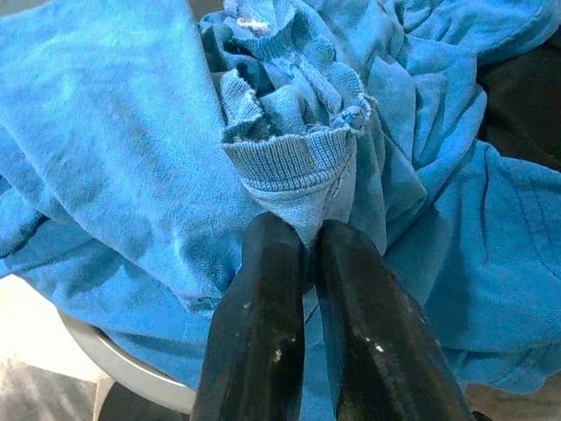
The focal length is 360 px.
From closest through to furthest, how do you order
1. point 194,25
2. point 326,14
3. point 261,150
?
point 261,150
point 194,25
point 326,14

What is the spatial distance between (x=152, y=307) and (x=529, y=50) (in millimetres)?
220

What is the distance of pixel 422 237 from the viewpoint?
0.500 feet

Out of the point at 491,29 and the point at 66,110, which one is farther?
the point at 491,29

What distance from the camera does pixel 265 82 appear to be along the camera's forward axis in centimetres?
13.1

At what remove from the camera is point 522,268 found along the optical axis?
0.15 meters

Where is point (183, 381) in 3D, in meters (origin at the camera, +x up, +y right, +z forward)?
(-0.082, -0.047, 0.171)

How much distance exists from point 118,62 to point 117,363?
149 millimetres

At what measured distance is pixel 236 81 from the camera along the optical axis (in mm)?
119

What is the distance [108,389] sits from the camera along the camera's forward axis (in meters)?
0.81

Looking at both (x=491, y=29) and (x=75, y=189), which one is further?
(x=491, y=29)

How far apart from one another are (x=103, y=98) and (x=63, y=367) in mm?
963

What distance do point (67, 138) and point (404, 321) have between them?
0.12 metres

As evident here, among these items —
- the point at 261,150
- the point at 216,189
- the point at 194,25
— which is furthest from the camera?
the point at 194,25

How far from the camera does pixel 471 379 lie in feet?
0.51

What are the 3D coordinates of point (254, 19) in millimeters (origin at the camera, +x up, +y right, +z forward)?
(83, -12, 156)

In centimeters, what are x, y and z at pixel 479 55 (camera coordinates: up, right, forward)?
(8.0, 10.1, 18.4)

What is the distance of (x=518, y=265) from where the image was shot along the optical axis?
5.80 inches

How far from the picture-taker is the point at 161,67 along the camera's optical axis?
0.424ft

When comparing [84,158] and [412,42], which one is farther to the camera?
[412,42]

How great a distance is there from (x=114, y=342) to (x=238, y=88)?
0.487 ft

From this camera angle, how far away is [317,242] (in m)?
0.09

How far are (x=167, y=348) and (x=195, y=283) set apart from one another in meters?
0.08
